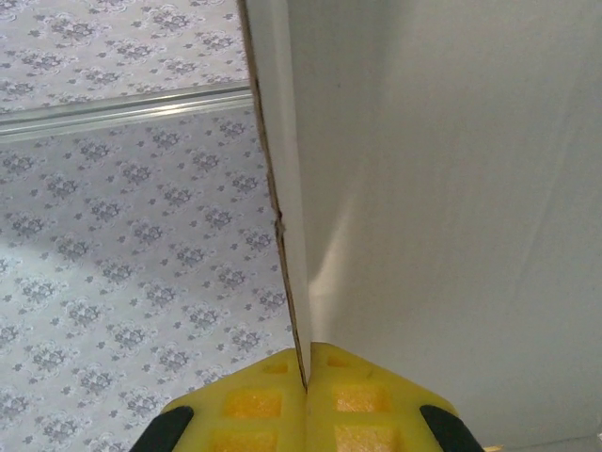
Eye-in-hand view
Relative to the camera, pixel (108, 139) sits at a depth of 693mm.
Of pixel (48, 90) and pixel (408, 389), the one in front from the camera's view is pixel (408, 389).
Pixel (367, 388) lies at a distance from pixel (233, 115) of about 738mm.
